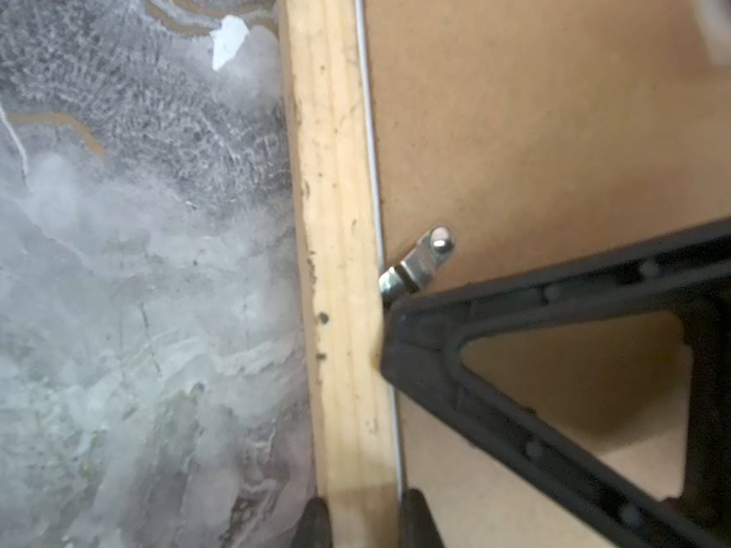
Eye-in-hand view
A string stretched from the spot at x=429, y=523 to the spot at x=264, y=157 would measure 3.2 in.
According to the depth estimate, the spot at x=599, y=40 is 4.6 in from the camera.
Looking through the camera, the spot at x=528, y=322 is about 3.2 in away.
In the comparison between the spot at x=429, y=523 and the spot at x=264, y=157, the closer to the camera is the spot at x=429, y=523.
